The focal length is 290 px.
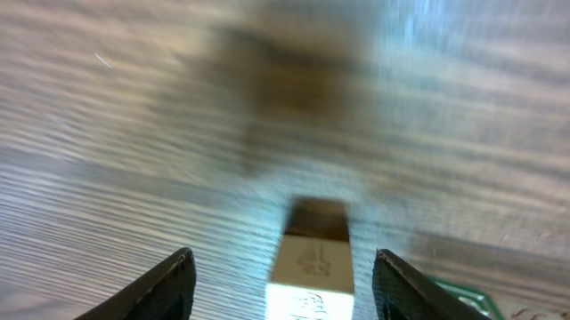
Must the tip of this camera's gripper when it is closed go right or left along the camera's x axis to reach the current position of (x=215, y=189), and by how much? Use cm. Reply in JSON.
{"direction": "left", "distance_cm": 2.9}

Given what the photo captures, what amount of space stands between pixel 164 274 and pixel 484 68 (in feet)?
0.383

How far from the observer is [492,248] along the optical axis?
0.376 ft

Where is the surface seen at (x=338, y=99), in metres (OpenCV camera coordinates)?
(0.021, -0.022, 0.107)

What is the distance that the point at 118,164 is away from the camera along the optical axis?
131 millimetres

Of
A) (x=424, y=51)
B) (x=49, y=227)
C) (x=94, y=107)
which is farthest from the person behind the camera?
(x=49, y=227)

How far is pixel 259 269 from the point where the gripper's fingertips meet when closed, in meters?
0.046

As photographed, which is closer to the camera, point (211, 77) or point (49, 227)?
point (211, 77)

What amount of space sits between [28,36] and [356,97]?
136mm

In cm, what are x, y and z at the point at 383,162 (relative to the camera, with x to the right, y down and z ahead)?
(3.9, 0.1, 11.1)

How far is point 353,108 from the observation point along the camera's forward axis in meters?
0.107

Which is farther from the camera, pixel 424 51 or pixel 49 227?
pixel 49 227

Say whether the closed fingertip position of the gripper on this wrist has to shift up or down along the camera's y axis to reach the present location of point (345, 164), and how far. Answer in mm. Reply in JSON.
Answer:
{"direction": "up", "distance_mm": 33}

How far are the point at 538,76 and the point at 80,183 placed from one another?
191 millimetres

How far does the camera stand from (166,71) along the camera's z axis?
114mm

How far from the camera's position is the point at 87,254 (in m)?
0.151

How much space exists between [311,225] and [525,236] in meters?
0.083

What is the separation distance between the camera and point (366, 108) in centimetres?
10.6

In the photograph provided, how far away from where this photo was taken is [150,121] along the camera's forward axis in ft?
0.399

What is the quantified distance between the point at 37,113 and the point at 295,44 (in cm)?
12.0

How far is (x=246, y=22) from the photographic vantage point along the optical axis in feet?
0.340

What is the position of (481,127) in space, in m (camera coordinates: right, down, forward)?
(0.071, -0.011, 0.102)

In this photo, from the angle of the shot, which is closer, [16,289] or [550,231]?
[550,231]

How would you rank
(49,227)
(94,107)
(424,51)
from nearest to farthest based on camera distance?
1. (424,51)
2. (94,107)
3. (49,227)

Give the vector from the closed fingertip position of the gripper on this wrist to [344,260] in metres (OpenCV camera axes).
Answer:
(0.024, 0.005, 0.017)

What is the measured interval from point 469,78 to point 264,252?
10.7 centimetres

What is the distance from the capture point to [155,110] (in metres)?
0.120
